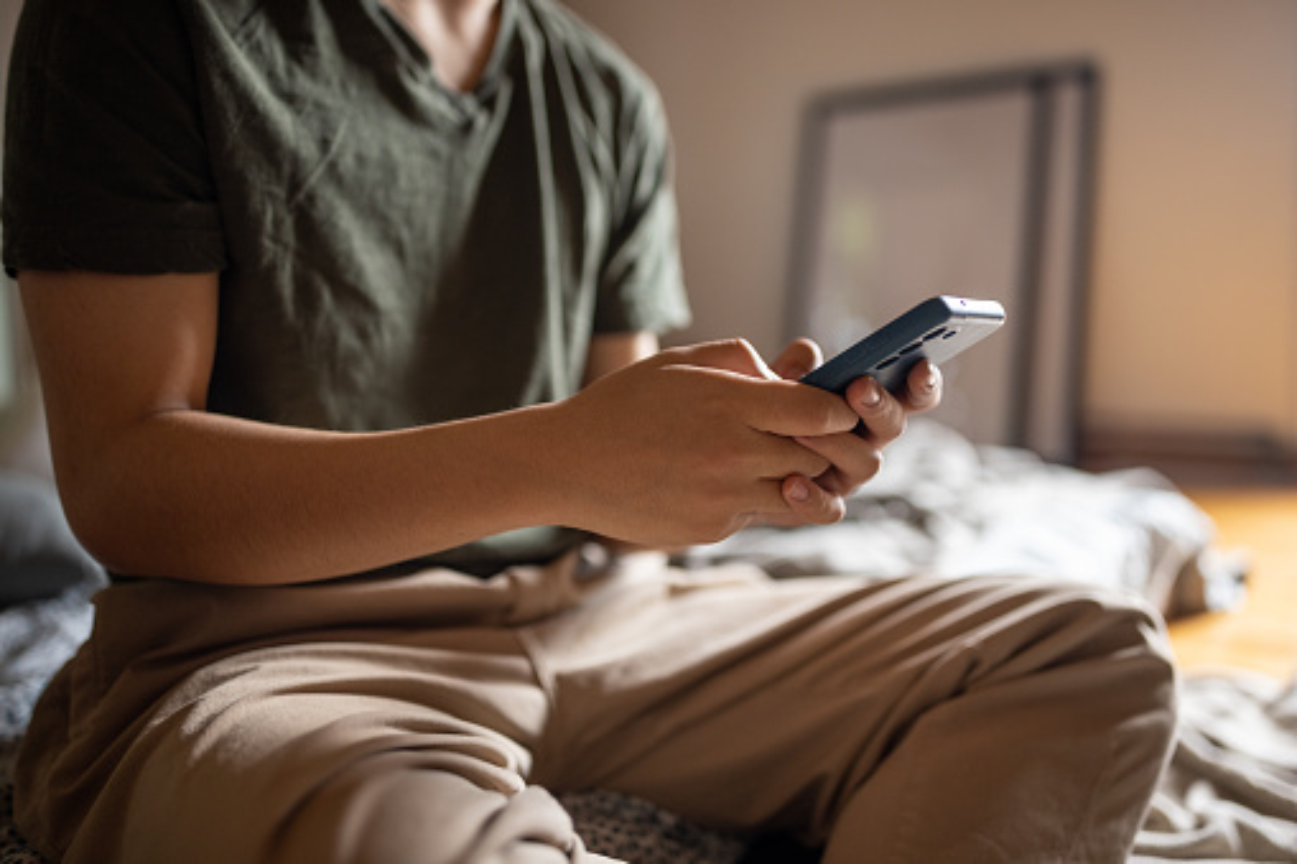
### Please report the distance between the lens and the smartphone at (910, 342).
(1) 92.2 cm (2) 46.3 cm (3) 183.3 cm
(1) 92.2 cm

